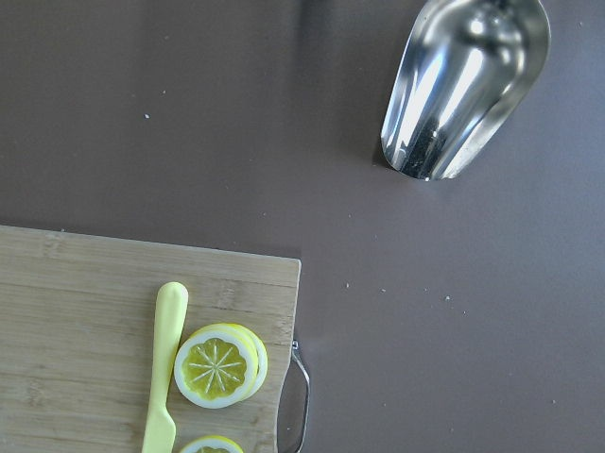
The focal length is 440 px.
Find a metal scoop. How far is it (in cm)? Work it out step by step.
Position in the image: (463, 85)
Endpoints: (399, 66), (520, 101)
Size in the image = sqrt((520 - 399)^2 + (101 - 66)^2) = 126 px
Physical size: about 9.2 cm
Distance from the camera = focal length * physical size / size in the image = 440 * 9.2 / 126 = 32.1 cm
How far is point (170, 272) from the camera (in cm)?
32.8
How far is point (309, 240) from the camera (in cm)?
34.8
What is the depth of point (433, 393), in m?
0.352
